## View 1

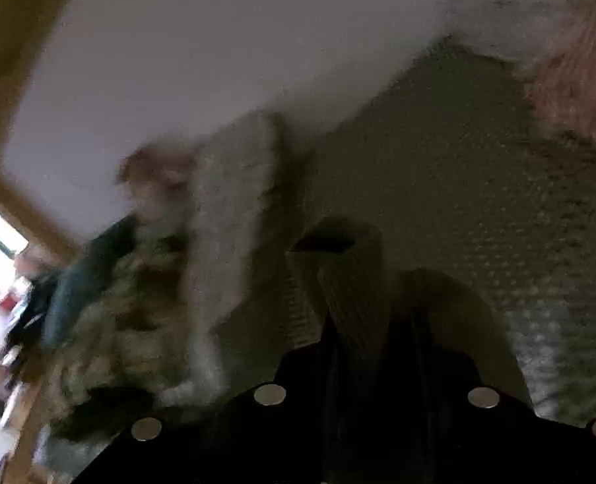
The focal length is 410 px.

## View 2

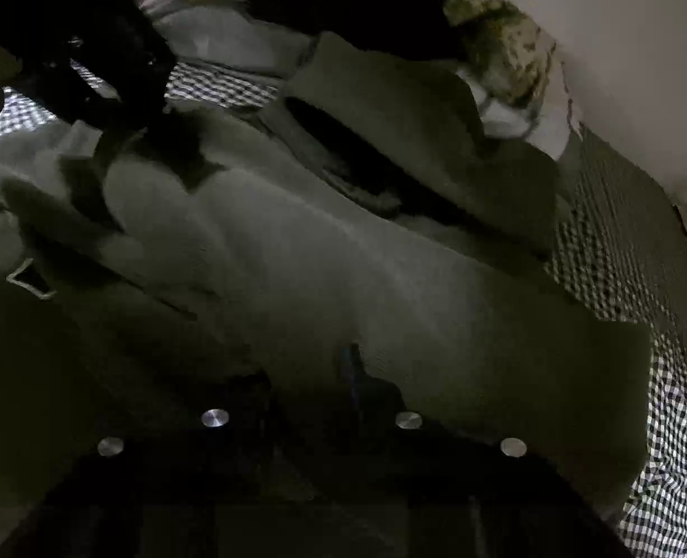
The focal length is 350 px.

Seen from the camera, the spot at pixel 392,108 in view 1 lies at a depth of 0.882 m.
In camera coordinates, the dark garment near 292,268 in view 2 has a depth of 0.172 m.
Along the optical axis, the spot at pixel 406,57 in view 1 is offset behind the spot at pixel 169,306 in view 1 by 0.304 m.
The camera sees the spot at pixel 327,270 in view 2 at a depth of 0.175 m.
